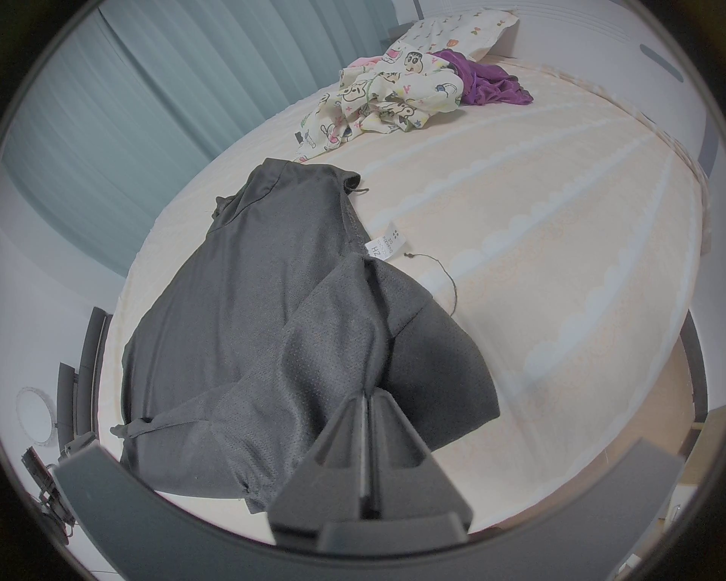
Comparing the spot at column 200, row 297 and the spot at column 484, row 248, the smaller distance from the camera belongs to the spot at column 484, row 248.
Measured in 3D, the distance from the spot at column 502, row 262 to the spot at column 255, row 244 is 23.7 cm.
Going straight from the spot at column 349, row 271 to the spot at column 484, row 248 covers 9.6 cm.
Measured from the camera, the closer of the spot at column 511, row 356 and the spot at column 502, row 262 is the spot at column 511, row 356.
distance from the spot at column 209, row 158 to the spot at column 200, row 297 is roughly 159.6 cm
